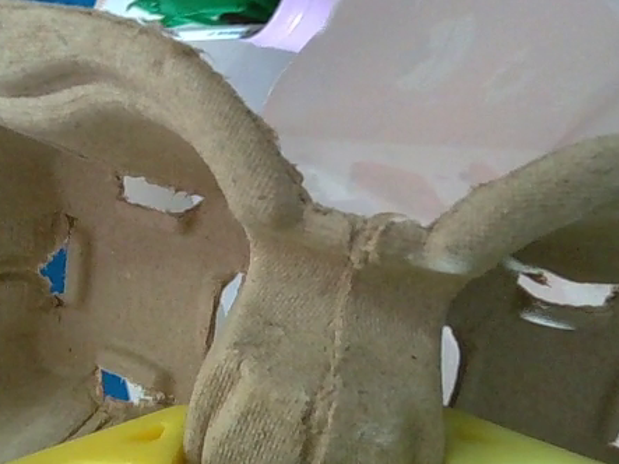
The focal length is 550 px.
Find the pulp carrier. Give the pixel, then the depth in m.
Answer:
(320,366), 0.068 m

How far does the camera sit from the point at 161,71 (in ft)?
0.223

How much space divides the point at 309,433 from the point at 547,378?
0.058m

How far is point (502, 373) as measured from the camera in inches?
3.99

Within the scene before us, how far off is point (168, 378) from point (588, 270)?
3.34 inches

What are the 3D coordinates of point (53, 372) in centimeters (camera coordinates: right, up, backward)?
(-5.8, -3.2, -12.2)

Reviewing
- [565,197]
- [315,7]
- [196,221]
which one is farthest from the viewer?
[315,7]

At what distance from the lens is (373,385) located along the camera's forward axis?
0.068m

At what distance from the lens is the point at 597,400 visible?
0.340ft

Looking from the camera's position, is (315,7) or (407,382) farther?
(315,7)

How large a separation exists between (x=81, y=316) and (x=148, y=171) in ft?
0.146

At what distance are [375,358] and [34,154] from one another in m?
0.083

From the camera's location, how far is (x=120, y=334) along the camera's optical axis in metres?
0.120

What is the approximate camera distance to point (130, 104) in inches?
2.90

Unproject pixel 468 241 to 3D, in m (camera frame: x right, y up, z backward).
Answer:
(0.019, -0.001, -0.066)

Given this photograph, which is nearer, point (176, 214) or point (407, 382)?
point (407, 382)

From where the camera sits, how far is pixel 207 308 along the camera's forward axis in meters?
0.111

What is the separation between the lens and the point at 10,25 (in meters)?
0.076
